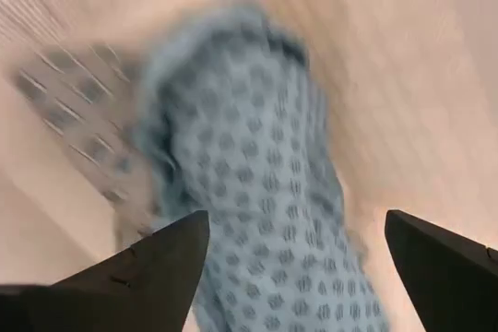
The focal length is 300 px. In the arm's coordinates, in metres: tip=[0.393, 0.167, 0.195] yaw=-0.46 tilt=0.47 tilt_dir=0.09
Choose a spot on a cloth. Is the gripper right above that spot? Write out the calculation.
Cloth: at (231, 138)
Going straight down, the gripper lands at: (242, 189)
Offset right in the image ≈ -0.004 m
Offset up in the image ≈ 0.029 m
Image right, in the arm's axes = (cos(yaw), sin(yaw)) = (cos(-0.46), sin(-0.46)) = (0.896, -0.444)
Image up, in the arm's axes = (-sin(yaw), cos(yaw)) = (0.444, 0.896)
Move = offset right × image right + offset up × image up = -0.004 × (0.896, -0.444) + 0.029 × (0.444, 0.896) = (0.009, 0.028) m
New position = tip + move = (0.393, 0.167) + (0.009, 0.028) = (0.402, 0.195) m
Distance to move = √(0.009² + 0.028²) = 0.029 m
Lined up (within 0.02 m)? 0.029 ≥ 0.02, so no
